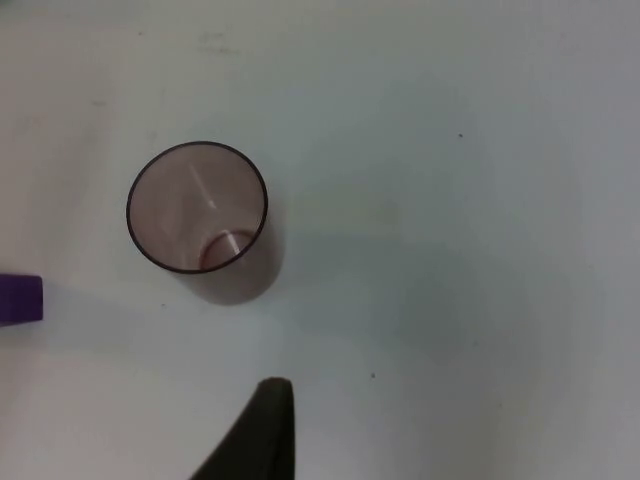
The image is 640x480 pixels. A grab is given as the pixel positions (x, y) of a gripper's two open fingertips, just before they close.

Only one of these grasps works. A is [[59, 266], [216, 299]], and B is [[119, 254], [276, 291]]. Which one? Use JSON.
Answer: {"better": "B", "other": "finger_hits_object"}

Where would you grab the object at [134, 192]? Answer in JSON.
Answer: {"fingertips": [[135, 271], [283, 185]]}

